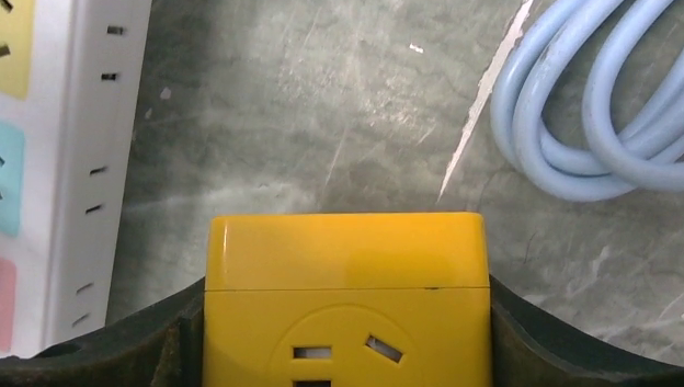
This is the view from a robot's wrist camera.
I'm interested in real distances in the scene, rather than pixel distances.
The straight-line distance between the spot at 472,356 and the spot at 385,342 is 2 cm.
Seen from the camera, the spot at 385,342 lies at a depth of 10 cm.
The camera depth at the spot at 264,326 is 10 cm.
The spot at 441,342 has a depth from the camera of 10 cm.
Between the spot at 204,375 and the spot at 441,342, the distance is 5 cm.
